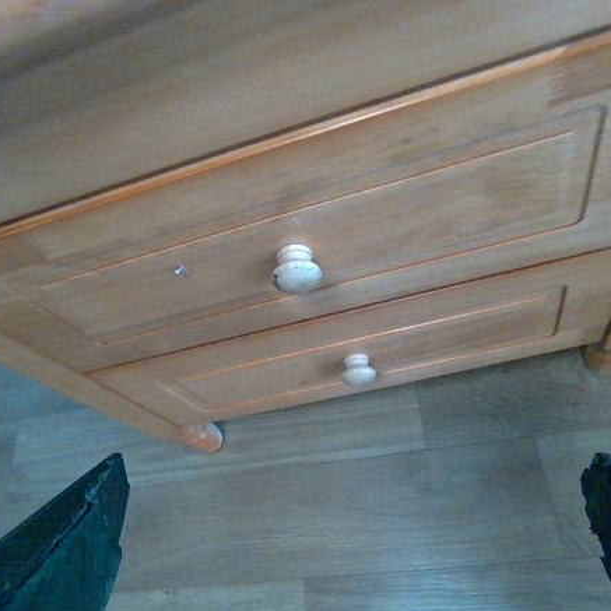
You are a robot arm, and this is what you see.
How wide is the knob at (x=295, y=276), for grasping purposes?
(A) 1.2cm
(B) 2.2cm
(B)
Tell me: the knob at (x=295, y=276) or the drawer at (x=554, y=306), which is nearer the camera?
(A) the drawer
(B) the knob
(B)
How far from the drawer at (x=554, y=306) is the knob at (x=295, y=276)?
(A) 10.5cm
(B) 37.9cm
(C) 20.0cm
(C)
